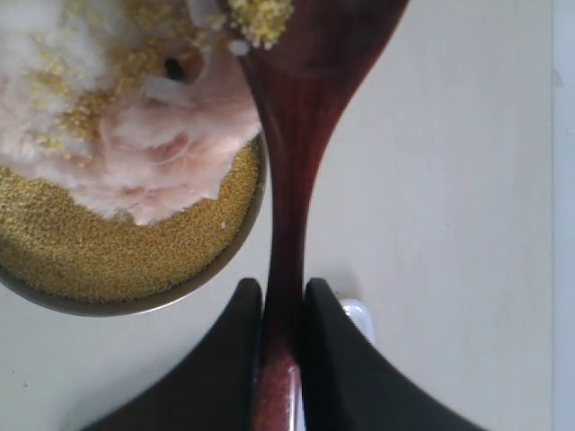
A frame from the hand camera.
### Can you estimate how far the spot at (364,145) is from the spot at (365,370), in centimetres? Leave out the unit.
32.1

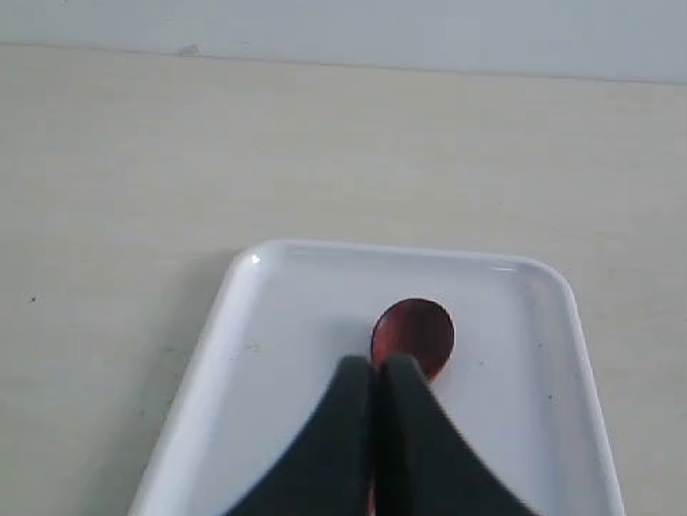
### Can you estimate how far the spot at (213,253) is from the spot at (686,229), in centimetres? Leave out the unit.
30.6

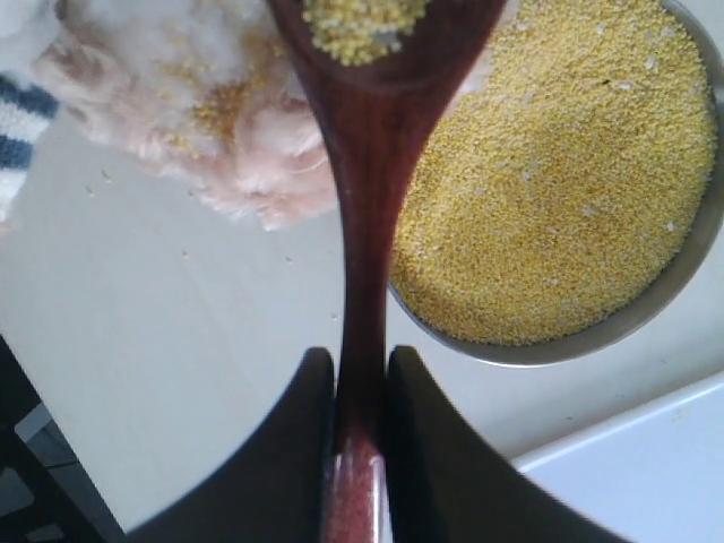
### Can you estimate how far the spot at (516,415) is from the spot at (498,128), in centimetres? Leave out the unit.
18.6

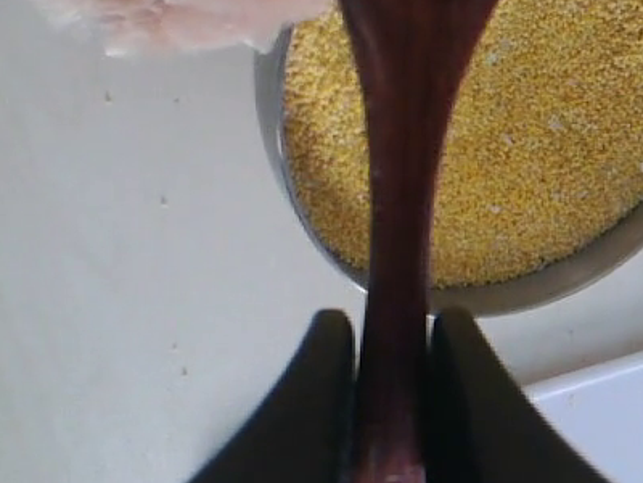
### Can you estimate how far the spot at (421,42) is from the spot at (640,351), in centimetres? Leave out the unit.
33.9

